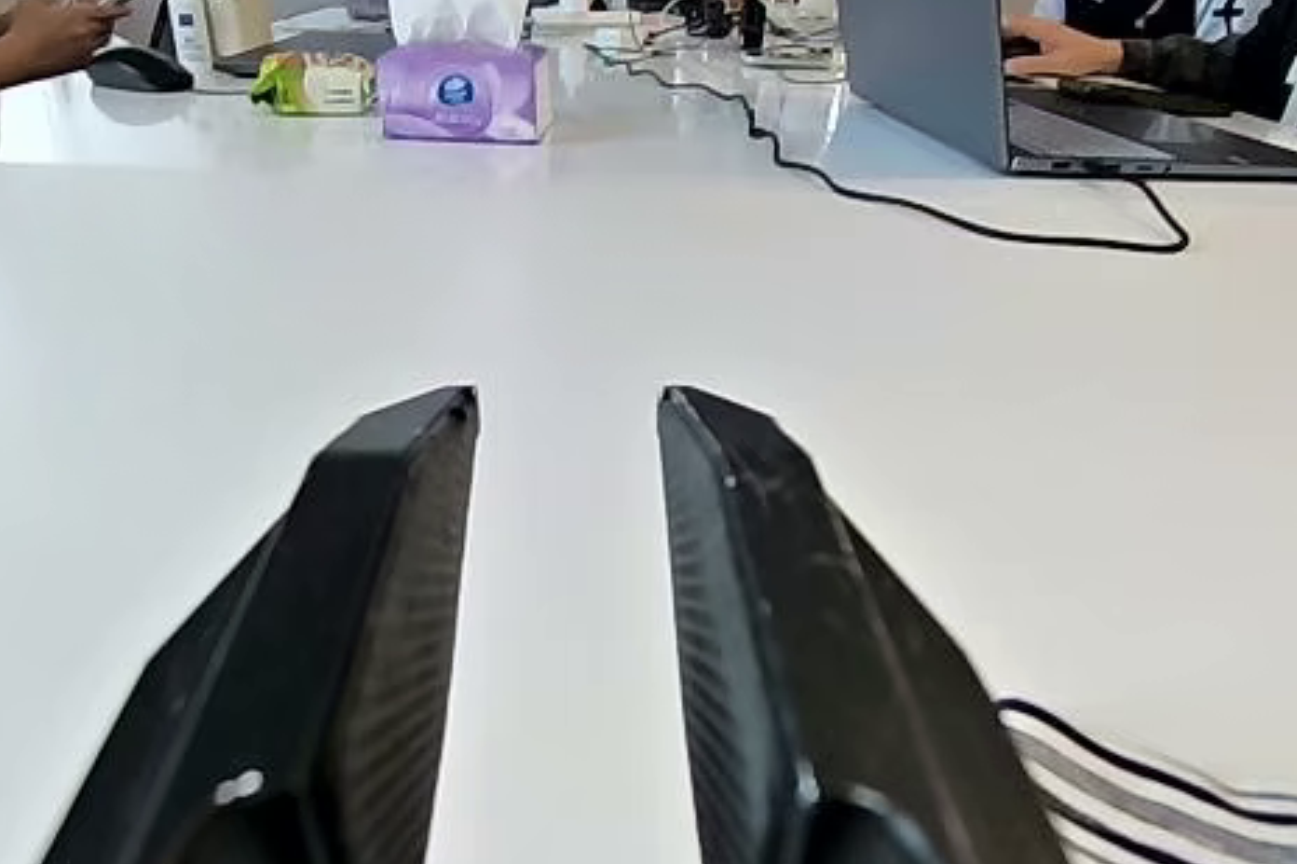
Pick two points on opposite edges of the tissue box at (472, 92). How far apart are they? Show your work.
Actual size ~ 12.7 cm
Edge pixels: (377, 88), (550, 96)
Size in the image = sqrt((550 - 377)**2 + (96 - 88)**2) = 173 px
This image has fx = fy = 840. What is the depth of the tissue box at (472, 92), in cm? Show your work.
Distance = focal length * actual size / size in the image = 840 * 12.7 / 173 = 61.7 cm
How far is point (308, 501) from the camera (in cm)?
7.0
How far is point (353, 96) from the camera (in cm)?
69.0
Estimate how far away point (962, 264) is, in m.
0.411
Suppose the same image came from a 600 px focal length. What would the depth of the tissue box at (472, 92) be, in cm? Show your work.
Distance = focal length * actual size / size in the image = 600 * 12.7 / 173 = 44.0 cm
